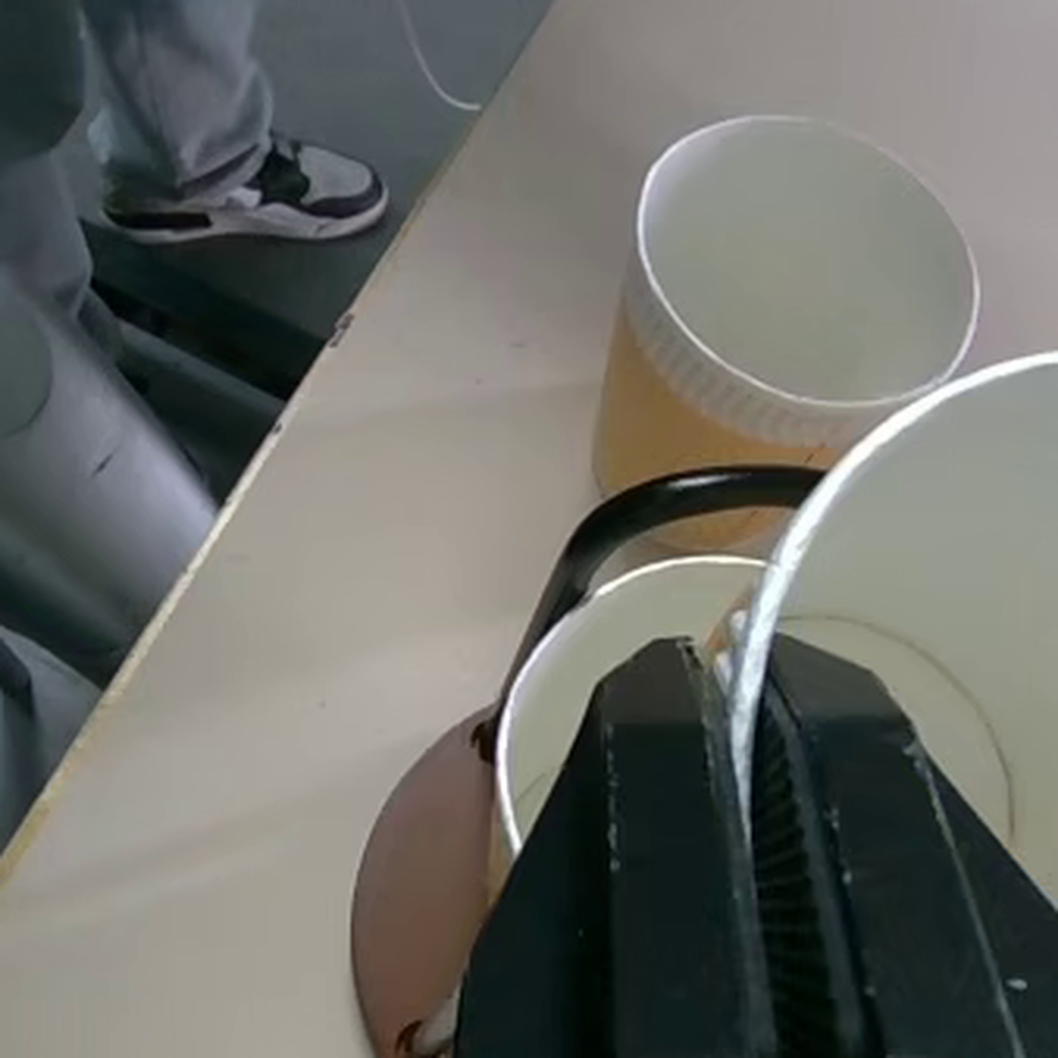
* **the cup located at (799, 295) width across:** 7 centimetres
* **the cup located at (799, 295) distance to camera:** 28 centimetres
